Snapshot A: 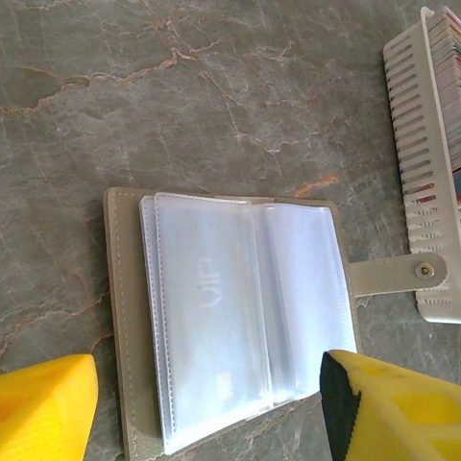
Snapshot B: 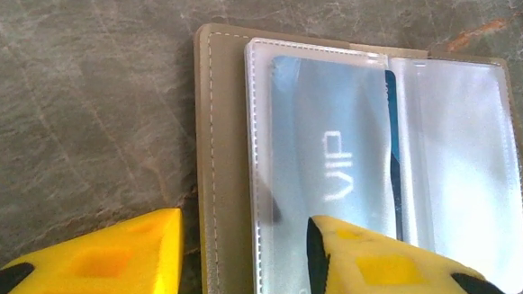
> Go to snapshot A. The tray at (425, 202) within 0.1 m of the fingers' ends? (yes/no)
no
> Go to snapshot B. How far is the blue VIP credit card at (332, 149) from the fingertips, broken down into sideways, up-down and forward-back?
0.026 m right / 0.013 m up / 0.023 m forward
